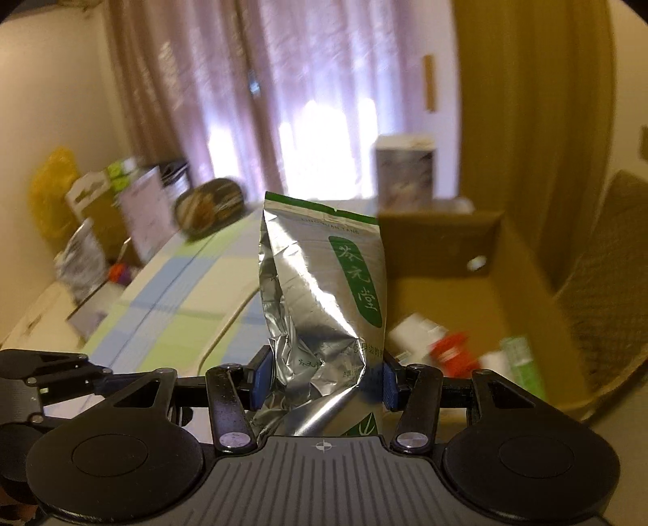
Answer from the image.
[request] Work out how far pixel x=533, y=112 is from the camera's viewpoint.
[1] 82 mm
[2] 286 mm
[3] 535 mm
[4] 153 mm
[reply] 3
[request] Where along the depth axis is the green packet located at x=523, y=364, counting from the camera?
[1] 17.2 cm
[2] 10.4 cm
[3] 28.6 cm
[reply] 3
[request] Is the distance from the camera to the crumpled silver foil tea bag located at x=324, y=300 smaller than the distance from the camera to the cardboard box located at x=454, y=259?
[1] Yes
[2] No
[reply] 1
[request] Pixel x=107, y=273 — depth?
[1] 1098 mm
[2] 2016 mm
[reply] 1
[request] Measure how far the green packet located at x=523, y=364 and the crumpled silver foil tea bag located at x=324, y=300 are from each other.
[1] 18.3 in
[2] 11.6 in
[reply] 2
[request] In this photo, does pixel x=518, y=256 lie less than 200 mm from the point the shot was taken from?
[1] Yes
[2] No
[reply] 2
